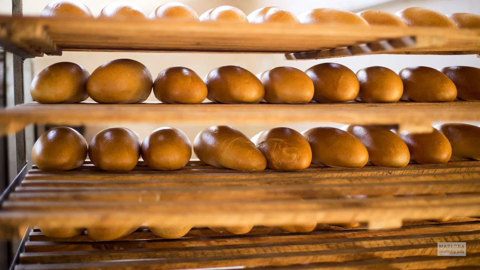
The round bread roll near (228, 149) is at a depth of 1002 mm.
